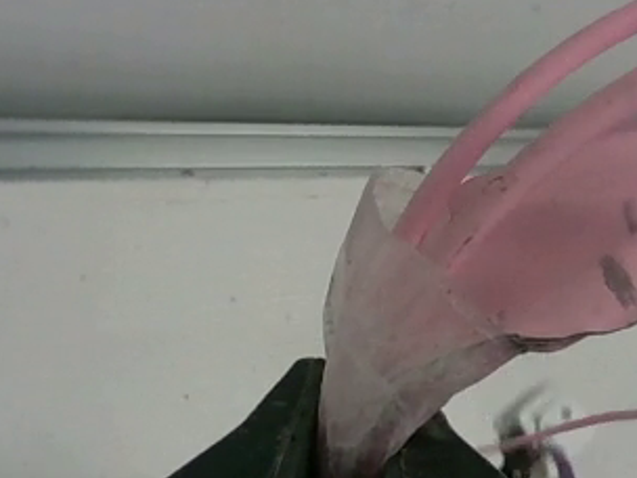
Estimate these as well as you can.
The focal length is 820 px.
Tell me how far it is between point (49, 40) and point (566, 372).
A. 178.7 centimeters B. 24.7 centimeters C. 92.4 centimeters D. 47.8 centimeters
D. 47.8 centimeters
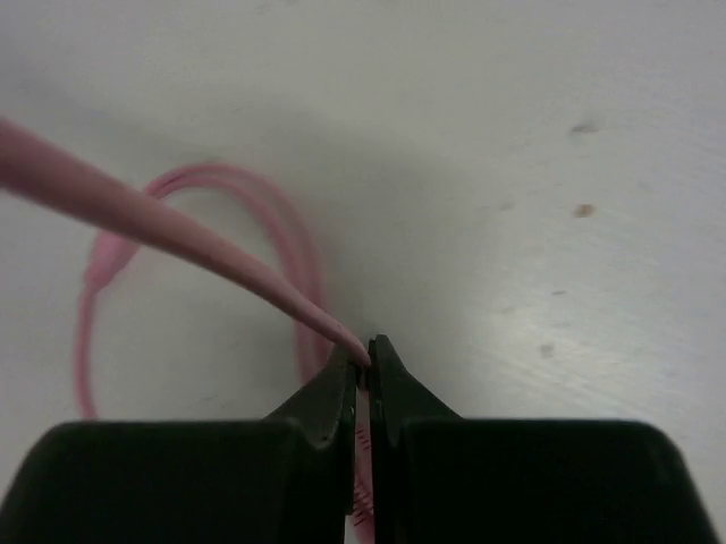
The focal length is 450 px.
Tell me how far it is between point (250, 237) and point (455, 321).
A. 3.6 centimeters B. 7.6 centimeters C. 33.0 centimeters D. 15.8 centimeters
B. 7.6 centimeters
